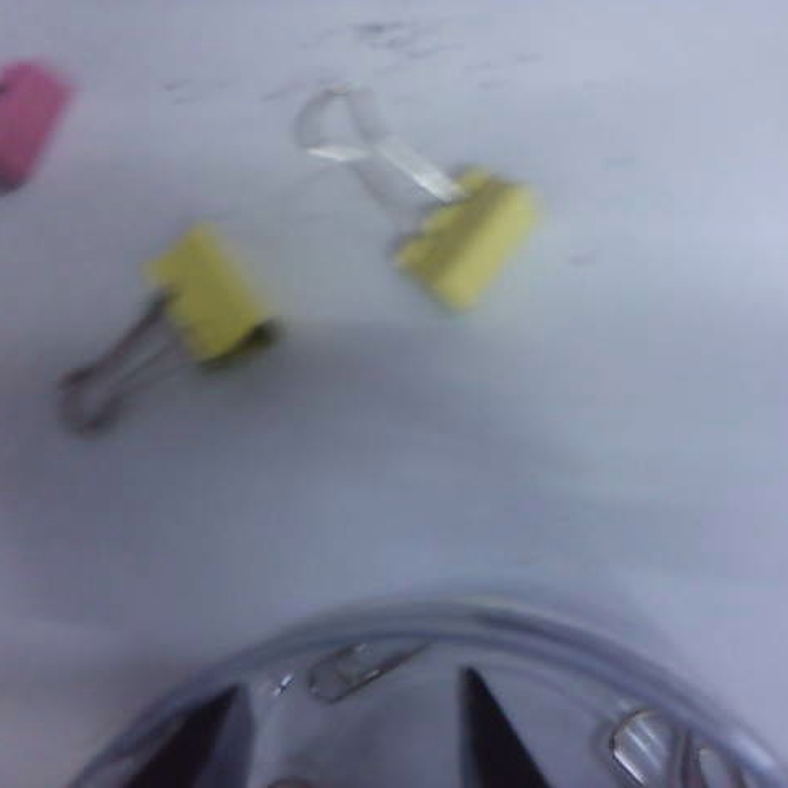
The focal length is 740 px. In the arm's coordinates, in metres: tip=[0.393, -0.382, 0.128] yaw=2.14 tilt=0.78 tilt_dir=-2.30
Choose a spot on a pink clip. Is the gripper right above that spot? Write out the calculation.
Pink clip: at (15, 122)
Going straight down, the gripper lands at: (434, 659)
Error right in the picture ≈ -0.092 m
Error up in the picture ≈ 0.111 m
Picture right, in the arm's axes = (cos(yaw), sin(yaw)) = (cos(2.14), sin(2.14)) = (-0.539, 0.842)
Picture up, in the arm's axes = (-sin(yaw), cos(yaw)) = (-0.842, -0.539)
Move = error right × picture right + error up × picture up = -0.092 × (-0.539, 0.842) + 0.111 × (-0.842, -0.539) = (-0.044, -0.137) m
Target = tip + move = (0.393, -0.382) + (-0.044, -0.137) = (0.349, -0.519) m
Distance to move = √((-0.044)² + (-0.137)²) = 0.144 m
Lined up (within 0.02 m)? 0.144 ≥ 0.02, so no
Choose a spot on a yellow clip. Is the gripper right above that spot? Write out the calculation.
Yellow clip: at (468, 238)
Going straight down, the gripper lands at: (434, 659)
Error right in the picture ≈ 0.009 m
Error up in the picture ≈ 0.076 m
Picture right, in the arm's axes = (cos(yaw), sin(yaw)) = (cos(2.14), sin(2.14)) = (-0.539, 0.842)
Picture up, in the arm's axes = (-sin(yaw), cos(yaw)) = (-0.842, -0.539)
Move = error right × picture right + error up × picture up = 0.009 × (-0.539, 0.842) + 0.076 × (-0.842, -0.539) = (-0.069, -0.033) m
Target = tip + move = (0.393, -0.382) + (-0.069, -0.033) = (0.324, -0.415) m
Distance to move = √((-0.069)² + (-0.033)²) = 0.076 m
Lined up (within 0.02 m)? 0.076 ≥ 0.02, so no
